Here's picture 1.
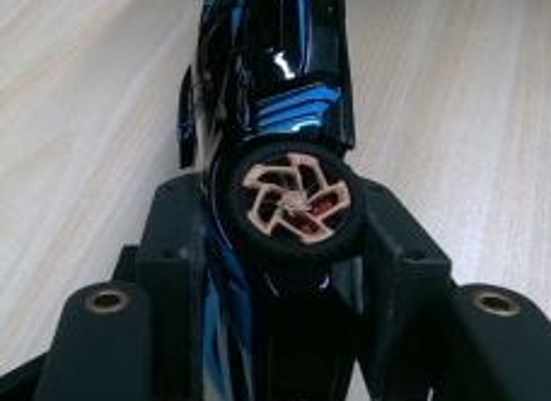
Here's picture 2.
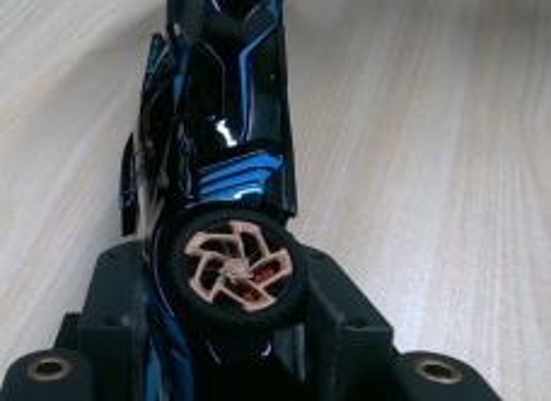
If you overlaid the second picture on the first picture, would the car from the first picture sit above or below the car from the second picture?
above

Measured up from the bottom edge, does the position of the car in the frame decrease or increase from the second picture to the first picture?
increase

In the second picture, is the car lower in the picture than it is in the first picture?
yes

